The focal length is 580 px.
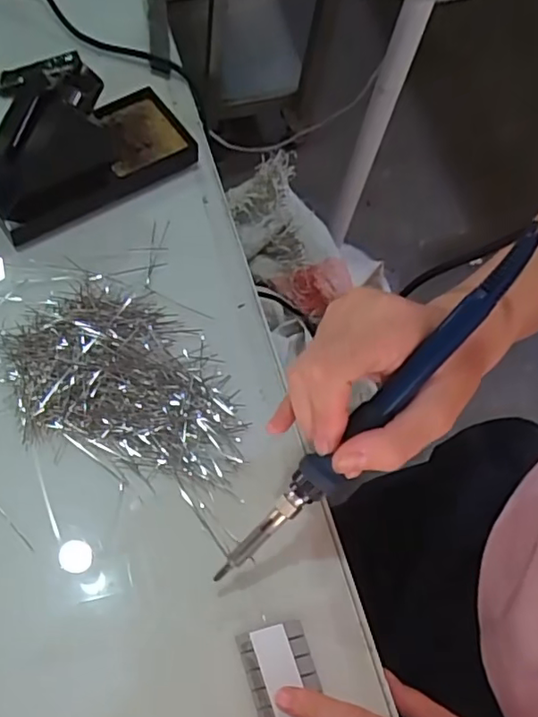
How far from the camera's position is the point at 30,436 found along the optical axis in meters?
0.353

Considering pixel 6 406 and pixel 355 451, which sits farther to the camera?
pixel 6 406

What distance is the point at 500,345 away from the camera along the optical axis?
0.338 meters

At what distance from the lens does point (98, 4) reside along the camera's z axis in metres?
0.591

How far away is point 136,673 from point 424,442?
0.198 m

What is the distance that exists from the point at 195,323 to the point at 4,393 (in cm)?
14.0

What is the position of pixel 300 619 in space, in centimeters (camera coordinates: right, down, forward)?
(1.9, 15.3, 32.3)

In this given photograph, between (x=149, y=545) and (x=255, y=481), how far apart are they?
7.8 cm

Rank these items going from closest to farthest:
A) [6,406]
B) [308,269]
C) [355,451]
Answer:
1. [355,451]
2. [6,406]
3. [308,269]

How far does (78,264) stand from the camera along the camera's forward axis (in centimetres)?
42.9

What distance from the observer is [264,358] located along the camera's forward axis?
41.3cm

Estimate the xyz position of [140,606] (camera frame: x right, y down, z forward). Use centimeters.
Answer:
(-7.5, 14.6, 31.4)

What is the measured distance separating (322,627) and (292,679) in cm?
3.6

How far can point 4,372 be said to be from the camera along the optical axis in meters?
0.375

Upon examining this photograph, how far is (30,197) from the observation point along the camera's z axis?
433 mm

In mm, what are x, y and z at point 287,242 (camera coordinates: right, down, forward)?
(19, -162, 963)

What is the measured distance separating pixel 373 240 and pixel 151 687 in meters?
1.495

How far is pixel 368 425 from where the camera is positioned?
29.0 centimetres

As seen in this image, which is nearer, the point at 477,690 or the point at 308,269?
the point at 477,690

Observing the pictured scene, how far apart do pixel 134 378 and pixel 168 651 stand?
0.579 ft

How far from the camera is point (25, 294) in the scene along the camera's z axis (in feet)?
1.349

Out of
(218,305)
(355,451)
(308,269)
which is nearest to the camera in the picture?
(355,451)

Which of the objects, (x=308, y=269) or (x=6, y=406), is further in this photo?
(x=308, y=269)
